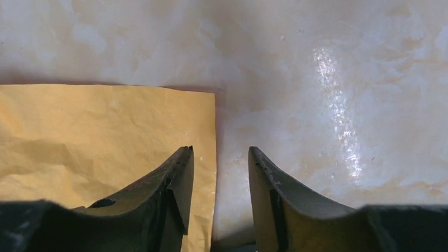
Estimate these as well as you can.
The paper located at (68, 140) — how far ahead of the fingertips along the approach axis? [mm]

29 millimetres

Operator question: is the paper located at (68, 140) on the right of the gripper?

nope

